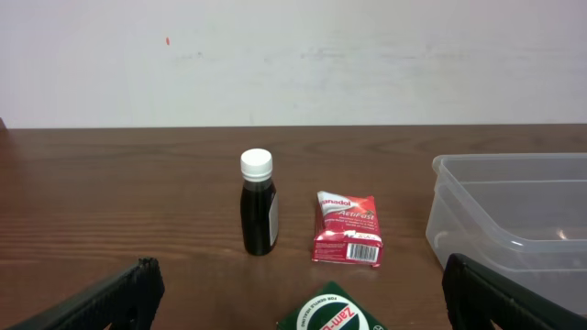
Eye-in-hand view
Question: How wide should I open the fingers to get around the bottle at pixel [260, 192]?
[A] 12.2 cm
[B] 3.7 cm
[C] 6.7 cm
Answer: B

